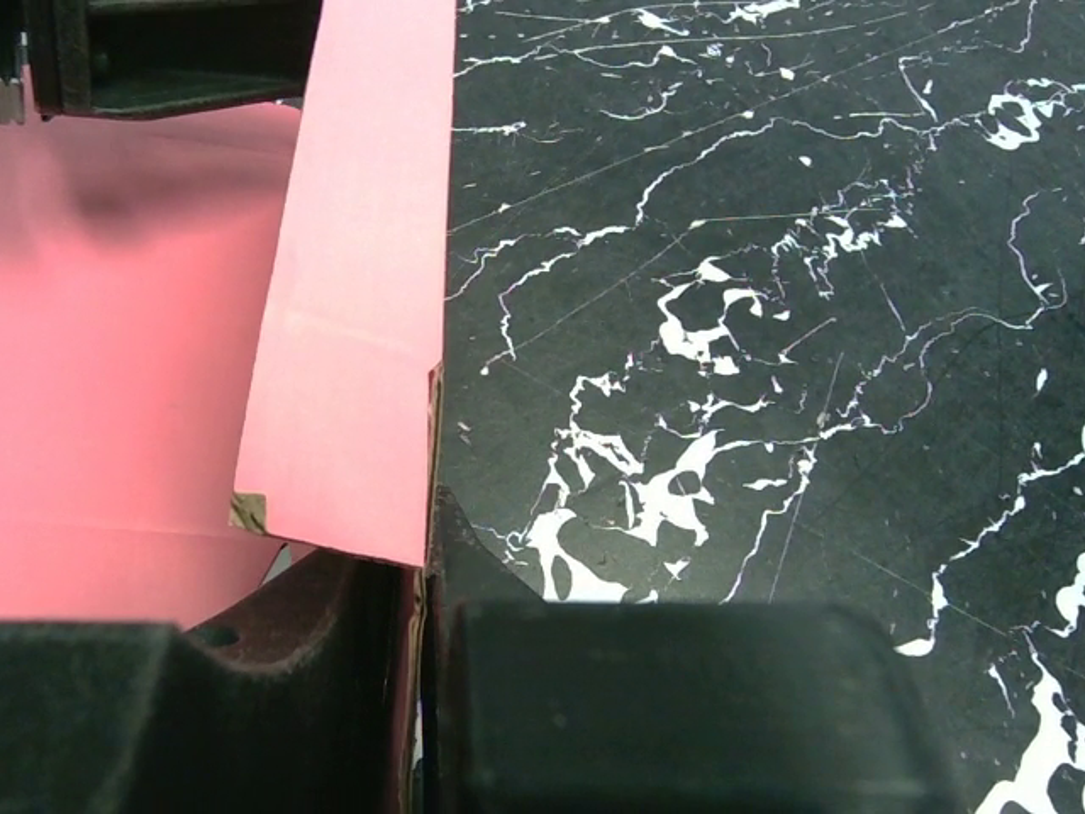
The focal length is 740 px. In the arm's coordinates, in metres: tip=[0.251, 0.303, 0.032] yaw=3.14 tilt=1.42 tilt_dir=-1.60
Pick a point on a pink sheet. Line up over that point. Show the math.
Pink sheet: at (348, 355)
Spot straight below the gripper: (403, 501)
Gap right in the picture ≈ -0.014 m
Gap up in the picture ≈ -0.007 m, after correcting for the viewing angle (in raw pixels, the point is above the landing spot)
Picture right, in the arm's axes = (cos(yaw), sin(yaw)) = (cos(3.14), sin(3.14)) = (-1.000, 0.002)
Picture up, in the arm's axes = (-sin(yaw), cos(yaw)) = (-0.002, -1.000)
Move = gap right × picture right + gap up × picture up = -0.014 × (-1.000, 0.002) + (-0.007) × (-0.002, -1.000) = (0.014, 0.007) m
Goal = tip + move = (0.251, 0.303) + (0.014, 0.007) = (0.265, 0.310) m
Length of the move = √(0.014² + 0.007²) = 0.016 m
Lined up before the move (within 0.02 m)? 0.016 < 0.02, so yes
